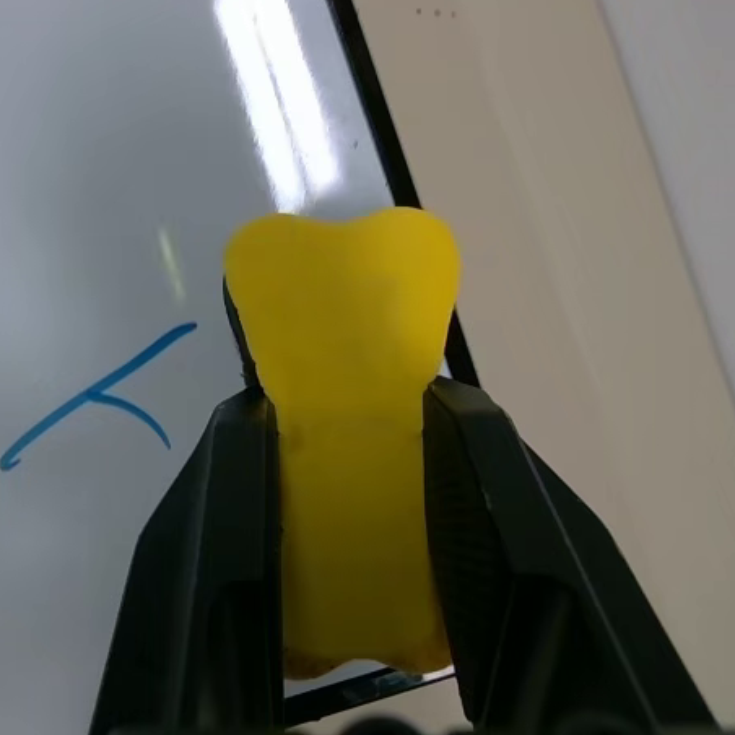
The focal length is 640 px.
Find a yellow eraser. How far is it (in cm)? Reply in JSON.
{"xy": [340, 444], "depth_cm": 8.8}
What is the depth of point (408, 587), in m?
0.086
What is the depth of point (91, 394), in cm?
13.5
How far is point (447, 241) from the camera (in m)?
0.093
